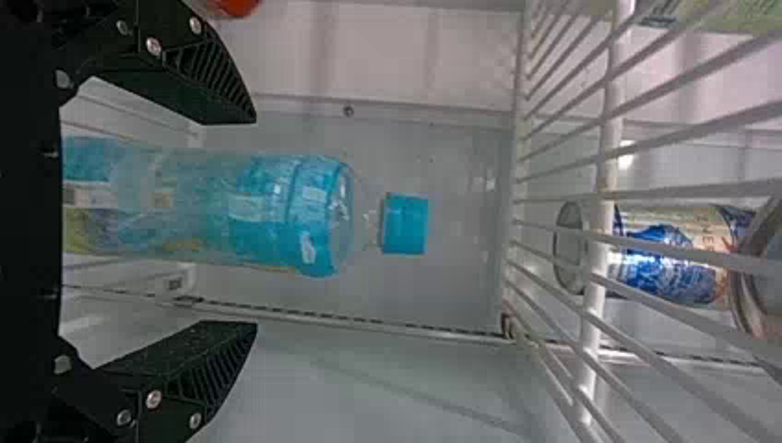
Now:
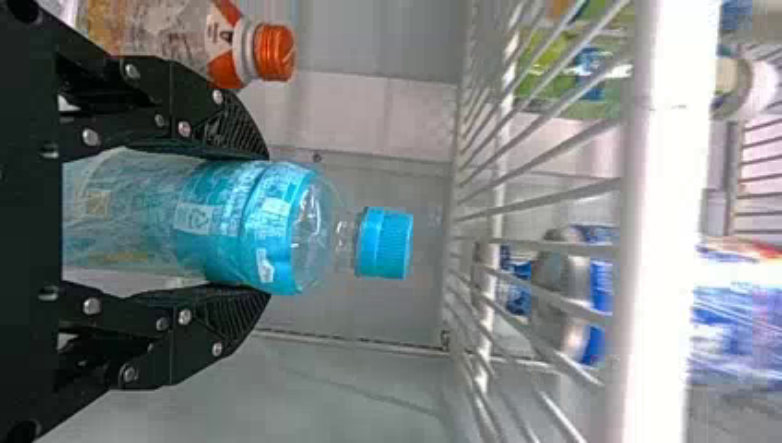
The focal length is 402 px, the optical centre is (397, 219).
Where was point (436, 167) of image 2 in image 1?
[491, 118]
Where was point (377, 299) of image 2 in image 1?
[420, 276]
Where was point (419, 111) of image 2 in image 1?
[471, 48]
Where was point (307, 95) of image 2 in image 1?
[334, 31]
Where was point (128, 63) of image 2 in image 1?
out of view
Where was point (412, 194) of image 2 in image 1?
[462, 151]
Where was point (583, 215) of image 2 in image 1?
[674, 174]
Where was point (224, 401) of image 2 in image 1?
[238, 409]
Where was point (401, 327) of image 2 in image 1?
[449, 309]
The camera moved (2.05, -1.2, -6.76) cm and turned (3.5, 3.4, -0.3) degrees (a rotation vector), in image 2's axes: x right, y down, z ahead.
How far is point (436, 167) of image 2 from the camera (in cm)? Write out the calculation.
Same point in image 1: (491, 118)
Lens distortion: small
With the camera's turn undone = (491, 118) rotated by (-3.5, -3.4, 0.3) degrees = (466, 145)
Disparity in x = 466 - 436 = 30 px
Pixels from centre = 466 - 397 = 69 px
Depth = (focal length · move right - pixels from centre · move ahead) / disparity = (402 · 2.05 - 69 · (-6.76)) / 30 = (824.1 - (-466.44)) / 30 = 1290.54 / 30 = 43.0 cm
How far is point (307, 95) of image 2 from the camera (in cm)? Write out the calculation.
Same point in image 1: (334, 31)
Lens distortion: small
With the camera's turn undone = (334, 31) rotated by (-3.5, -3.4, 0.3) degrees = (312, 58)
Disparity in y = 58 - 95 = -37 px
Pixels from centre = 58 - 219 = -161 px
Depth = (focal length · move down - pixels from centre · move ahead) / disparity = (402 · (-1.2) - (-161) · (-6.76)) / (-37) = (-482.4 - 1088.36) / (-37) = -1570.76 / (-37) = 42.5 cm
